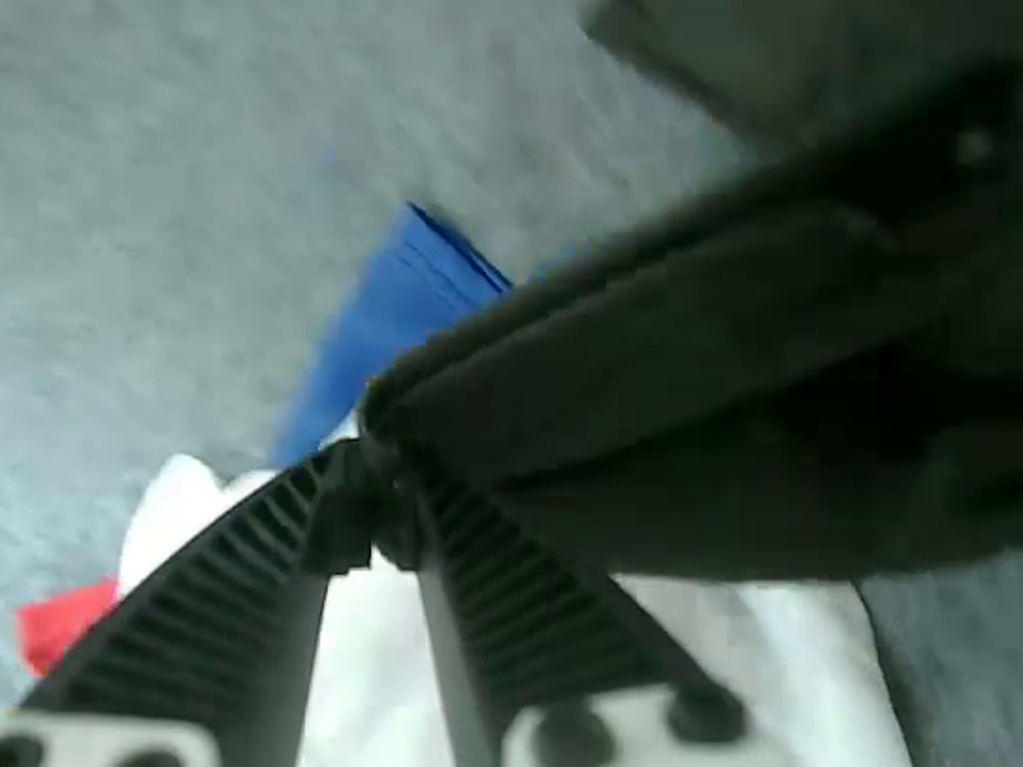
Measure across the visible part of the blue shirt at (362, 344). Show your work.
Real span ≈ 10.3 cm
Endpoints: (283, 424), (467, 240)
Span in pixels = √((467 − 283)² + (424 − 240)²) = 260 px
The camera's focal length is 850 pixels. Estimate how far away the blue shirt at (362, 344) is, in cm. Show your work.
Distance from the camera = focal length × real span ÷ span in pixels = 850 × 10.3 ÷ 260 = 33.7 cm
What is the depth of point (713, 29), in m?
0.284
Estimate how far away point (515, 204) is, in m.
0.307
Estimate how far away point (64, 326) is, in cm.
39.7
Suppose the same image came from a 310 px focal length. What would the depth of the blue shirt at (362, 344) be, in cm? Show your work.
Distance from the camera = focal length × real span ÷ span in pixels = 310 × 10.3 ÷ 260 = 12.3 cm
